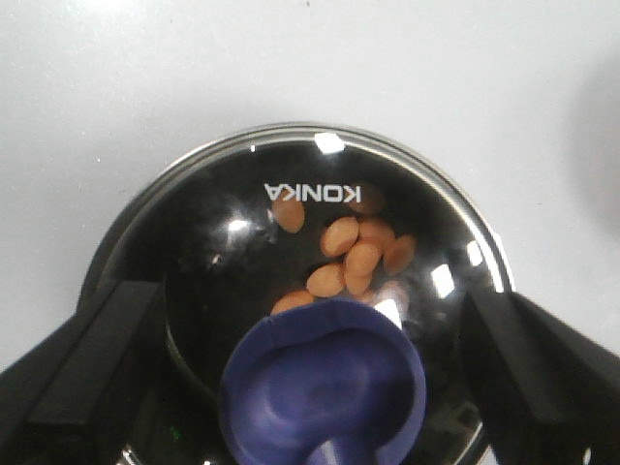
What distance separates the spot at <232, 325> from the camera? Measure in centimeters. 26.3 cm.
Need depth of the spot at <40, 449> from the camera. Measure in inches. 2.7 in.
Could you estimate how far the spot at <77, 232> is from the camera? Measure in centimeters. 26.0 cm.
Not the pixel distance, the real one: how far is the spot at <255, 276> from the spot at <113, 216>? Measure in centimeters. 8.4 cm.
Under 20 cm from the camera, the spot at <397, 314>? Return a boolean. False
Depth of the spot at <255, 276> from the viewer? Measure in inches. 10.3 in.
